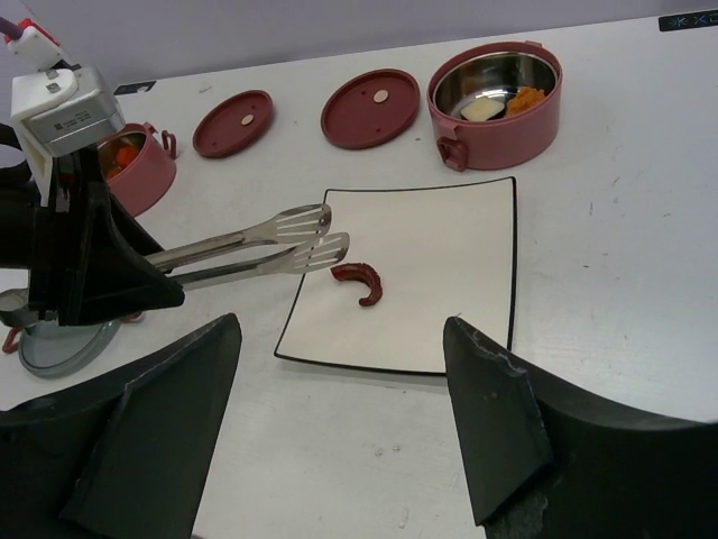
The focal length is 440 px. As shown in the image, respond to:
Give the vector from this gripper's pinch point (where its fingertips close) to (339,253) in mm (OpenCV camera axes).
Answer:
(-11, -36, 235)

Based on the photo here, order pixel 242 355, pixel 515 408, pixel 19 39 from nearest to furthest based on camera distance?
pixel 515 408, pixel 19 39, pixel 242 355

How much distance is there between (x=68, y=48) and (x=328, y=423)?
0.964 meters

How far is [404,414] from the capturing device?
37.6cm

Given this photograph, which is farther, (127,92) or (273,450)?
(127,92)

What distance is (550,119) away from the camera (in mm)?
465

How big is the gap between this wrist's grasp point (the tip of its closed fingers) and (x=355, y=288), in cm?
30.3

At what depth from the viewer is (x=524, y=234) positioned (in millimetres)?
441

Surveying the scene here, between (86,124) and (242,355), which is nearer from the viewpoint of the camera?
(86,124)

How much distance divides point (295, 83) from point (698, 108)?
0.555 metres

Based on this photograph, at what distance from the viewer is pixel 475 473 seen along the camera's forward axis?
4.38 inches

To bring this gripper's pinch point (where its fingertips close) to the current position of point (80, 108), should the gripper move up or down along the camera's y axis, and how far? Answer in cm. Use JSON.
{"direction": "up", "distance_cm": 10.2}

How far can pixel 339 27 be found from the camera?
708 mm

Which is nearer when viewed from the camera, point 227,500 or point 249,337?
point 227,500

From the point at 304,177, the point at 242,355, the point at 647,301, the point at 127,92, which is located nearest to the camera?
the point at 647,301

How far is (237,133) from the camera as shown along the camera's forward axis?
26.97 inches

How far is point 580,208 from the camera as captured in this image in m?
0.438

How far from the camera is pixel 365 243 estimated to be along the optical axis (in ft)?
1.579

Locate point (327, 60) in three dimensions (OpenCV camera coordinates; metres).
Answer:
(-0.055, -0.366, 0.741)

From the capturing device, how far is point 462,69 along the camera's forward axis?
0.530m

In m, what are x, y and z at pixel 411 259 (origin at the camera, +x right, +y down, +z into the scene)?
(0.053, -0.017, 0.452)

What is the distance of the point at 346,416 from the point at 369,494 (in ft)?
0.224

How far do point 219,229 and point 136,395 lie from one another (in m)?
0.526

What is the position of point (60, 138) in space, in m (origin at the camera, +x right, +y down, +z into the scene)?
(-0.157, -0.072, 0.227)

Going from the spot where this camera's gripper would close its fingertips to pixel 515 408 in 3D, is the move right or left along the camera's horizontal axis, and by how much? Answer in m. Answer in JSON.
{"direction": "right", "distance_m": 0.036}

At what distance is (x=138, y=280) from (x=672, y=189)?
0.479 m

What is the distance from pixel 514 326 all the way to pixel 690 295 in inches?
5.62
